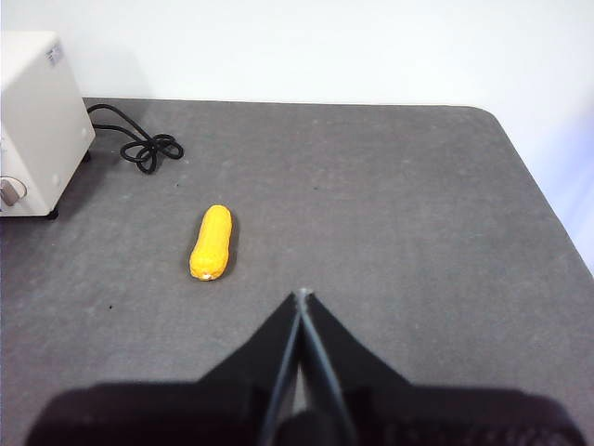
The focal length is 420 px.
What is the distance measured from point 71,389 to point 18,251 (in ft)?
0.765

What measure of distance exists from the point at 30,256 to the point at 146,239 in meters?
0.145

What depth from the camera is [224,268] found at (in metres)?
0.529

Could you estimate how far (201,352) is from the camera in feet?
1.526

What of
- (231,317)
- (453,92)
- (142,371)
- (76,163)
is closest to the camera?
(142,371)

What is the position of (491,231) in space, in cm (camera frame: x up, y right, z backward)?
(-1.5, 27.5, -61.8)

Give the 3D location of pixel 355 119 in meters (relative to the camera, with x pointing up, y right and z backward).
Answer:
(0.206, 0.104, -0.843)

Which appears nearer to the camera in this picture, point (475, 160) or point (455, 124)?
point (475, 160)

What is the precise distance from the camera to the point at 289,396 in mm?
103

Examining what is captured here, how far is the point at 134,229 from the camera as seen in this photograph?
1.956 ft

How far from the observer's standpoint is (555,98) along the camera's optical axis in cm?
87.1

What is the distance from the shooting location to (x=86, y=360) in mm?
453

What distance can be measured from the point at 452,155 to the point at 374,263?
0.311 m

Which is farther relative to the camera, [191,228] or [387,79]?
[387,79]

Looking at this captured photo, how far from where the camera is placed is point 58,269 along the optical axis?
1.768 feet

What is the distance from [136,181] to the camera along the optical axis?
67.3cm

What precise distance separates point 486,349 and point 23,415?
490 millimetres
